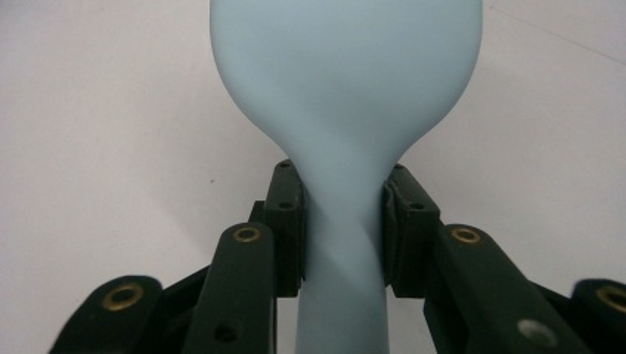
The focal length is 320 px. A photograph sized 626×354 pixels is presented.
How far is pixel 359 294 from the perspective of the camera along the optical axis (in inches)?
3.30

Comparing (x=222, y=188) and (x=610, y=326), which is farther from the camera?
(x=222, y=188)

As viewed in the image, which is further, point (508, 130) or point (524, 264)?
point (508, 130)

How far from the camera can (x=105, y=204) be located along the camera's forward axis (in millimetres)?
174

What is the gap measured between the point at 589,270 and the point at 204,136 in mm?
205

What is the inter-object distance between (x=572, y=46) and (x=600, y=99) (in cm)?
4.0

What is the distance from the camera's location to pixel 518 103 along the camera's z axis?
18.2 centimetres

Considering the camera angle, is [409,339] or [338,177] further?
[409,339]

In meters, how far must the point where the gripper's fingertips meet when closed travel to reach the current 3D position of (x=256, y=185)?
0.072

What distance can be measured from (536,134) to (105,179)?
24.0 centimetres

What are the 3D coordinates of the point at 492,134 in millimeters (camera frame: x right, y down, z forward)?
(99, -23, 175)

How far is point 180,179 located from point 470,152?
0.158 meters

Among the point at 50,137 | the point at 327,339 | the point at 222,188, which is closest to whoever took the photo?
the point at 327,339

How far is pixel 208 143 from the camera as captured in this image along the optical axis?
18.5 cm

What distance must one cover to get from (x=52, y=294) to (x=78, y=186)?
2.26 inches

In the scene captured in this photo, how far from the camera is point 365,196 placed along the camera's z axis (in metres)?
0.088

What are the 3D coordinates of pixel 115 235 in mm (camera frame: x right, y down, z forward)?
(-102, 31, 166)

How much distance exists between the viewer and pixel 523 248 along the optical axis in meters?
0.150

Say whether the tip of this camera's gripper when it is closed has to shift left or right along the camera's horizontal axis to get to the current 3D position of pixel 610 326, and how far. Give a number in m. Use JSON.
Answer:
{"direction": "right", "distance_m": 0.040}

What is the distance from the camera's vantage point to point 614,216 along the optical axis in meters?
0.154

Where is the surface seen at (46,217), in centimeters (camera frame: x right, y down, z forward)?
(-14.4, 2.2, 17.3)

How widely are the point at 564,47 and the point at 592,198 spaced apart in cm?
10.0

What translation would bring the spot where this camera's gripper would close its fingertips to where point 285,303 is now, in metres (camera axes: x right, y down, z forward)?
(-0.020, 0.048, 0.026)

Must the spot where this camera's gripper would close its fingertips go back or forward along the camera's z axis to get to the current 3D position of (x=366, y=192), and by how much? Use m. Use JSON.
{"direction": "back", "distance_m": 0.024}

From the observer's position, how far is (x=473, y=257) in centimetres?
6.4

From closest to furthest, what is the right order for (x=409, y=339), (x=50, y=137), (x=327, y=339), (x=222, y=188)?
(x=327, y=339)
(x=409, y=339)
(x=222, y=188)
(x=50, y=137)

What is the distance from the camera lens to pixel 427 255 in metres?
0.076
